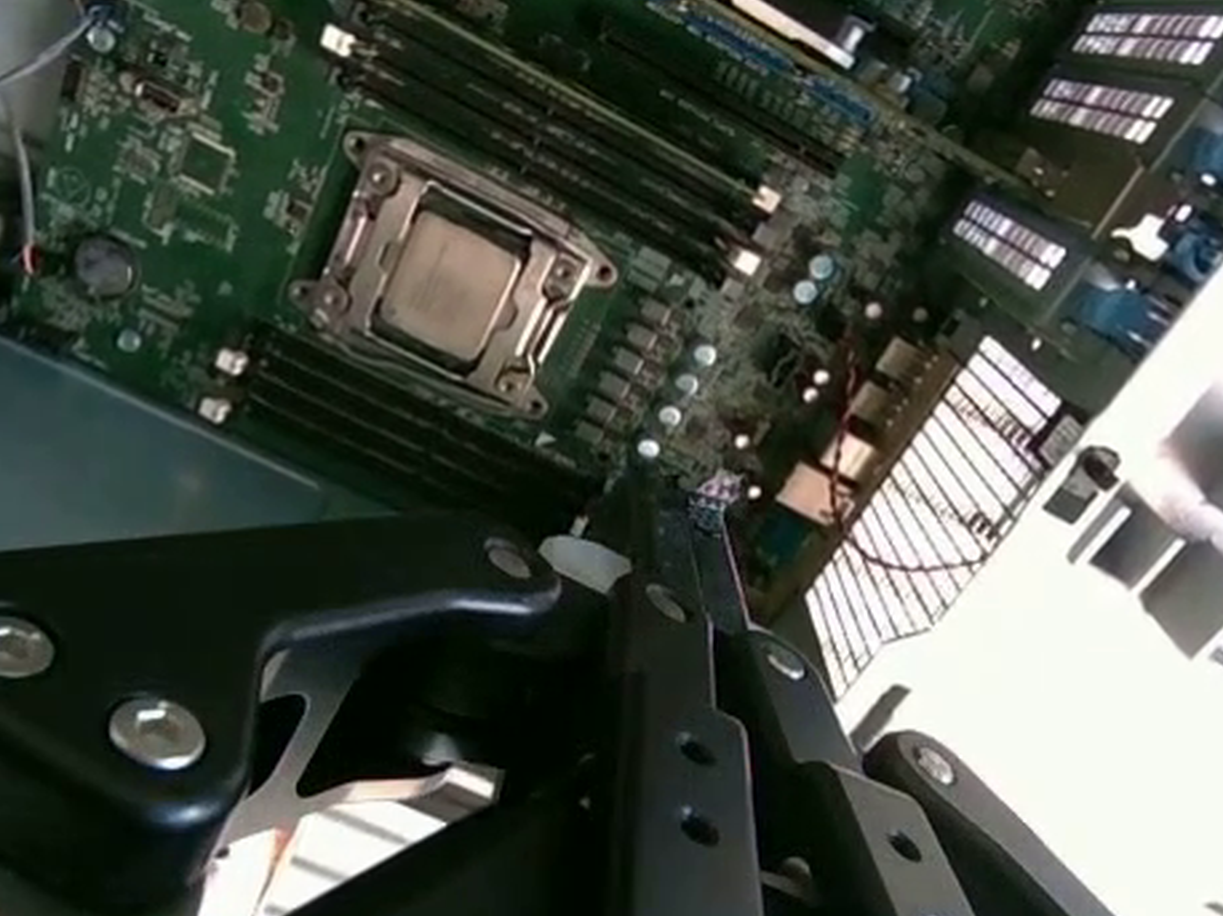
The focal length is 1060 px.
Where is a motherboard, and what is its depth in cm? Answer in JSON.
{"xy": [471, 236], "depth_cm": 36.5}
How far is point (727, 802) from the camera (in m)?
0.088
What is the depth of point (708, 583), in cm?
13.6
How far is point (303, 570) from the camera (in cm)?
9.6
